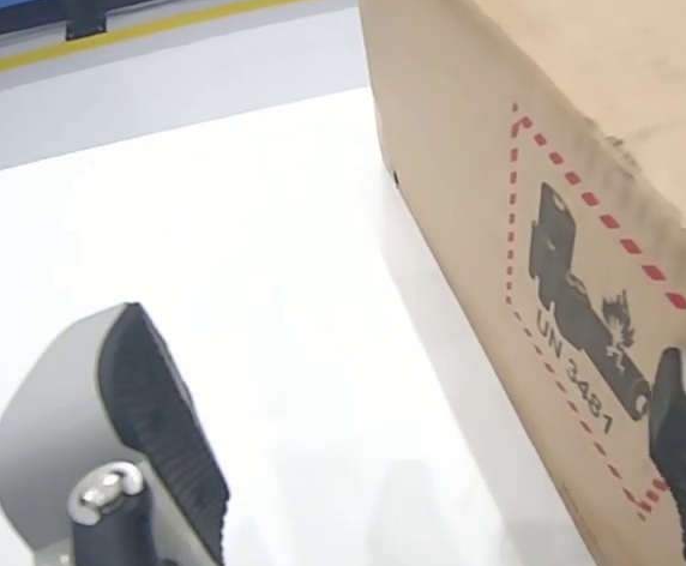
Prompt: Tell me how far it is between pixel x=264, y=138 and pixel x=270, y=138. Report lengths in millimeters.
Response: 4 millimeters

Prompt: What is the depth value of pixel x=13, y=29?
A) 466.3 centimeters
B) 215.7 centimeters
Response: B

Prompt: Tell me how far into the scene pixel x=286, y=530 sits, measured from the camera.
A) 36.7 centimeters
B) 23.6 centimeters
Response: B

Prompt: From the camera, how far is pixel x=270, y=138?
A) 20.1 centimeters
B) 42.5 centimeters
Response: B

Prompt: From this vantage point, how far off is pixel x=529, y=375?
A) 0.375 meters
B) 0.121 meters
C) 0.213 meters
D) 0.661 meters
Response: C

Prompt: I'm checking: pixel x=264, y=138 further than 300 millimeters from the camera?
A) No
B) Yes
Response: B

